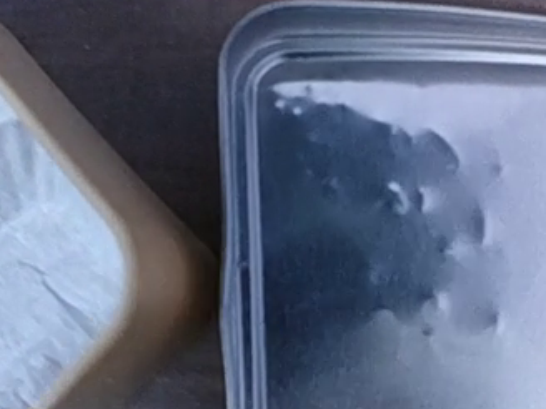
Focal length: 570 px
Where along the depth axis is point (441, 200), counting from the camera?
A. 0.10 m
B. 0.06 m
A. 0.10 m
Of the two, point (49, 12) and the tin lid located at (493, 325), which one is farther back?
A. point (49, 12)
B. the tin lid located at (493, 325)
A. point (49, 12)
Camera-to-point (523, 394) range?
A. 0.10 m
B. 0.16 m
A. 0.10 m
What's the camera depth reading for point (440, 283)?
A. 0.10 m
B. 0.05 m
A. 0.10 m
